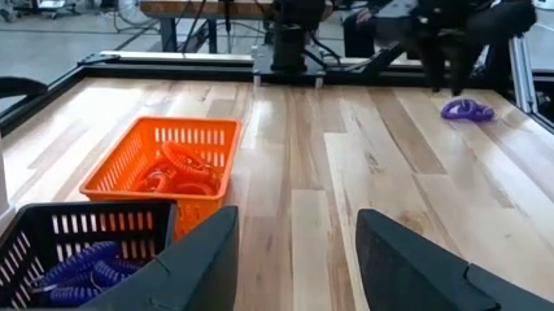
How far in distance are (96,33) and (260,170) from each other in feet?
11.445

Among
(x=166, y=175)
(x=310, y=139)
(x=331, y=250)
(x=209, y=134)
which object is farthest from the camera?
(x=310, y=139)

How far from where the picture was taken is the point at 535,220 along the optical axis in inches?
15.47

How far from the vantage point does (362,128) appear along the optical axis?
1.862 ft

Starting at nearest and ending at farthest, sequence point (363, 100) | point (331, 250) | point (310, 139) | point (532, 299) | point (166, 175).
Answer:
point (532, 299), point (331, 250), point (166, 175), point (310, 139), point (363, 100)

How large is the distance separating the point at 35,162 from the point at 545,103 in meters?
0.751

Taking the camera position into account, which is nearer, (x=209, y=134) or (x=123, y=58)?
(x=209, y=134)

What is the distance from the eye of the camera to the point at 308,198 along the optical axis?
416 mm

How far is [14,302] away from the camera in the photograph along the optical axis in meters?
0.266

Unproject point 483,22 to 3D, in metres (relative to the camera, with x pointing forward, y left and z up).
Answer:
(0.432, -0.211, 0.136)

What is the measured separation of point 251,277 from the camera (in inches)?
12.47

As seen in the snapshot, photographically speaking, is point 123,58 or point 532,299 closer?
point 532,299

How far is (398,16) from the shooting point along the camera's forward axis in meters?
0.454

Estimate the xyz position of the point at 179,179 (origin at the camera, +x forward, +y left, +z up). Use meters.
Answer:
(0.400, 0.093, -0.023)

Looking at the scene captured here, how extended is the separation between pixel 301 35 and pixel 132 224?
0.493 metres

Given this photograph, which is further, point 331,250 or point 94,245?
point 331,250

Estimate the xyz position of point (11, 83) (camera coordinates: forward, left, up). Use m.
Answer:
(0.582, 0.376, 0.102)

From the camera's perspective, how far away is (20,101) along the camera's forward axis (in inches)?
23.00

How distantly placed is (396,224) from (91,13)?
179.99 inches

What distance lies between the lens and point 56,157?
47.5 centimetres

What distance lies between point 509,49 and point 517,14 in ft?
0.940

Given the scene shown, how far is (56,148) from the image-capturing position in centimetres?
49.5

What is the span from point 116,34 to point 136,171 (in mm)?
3365
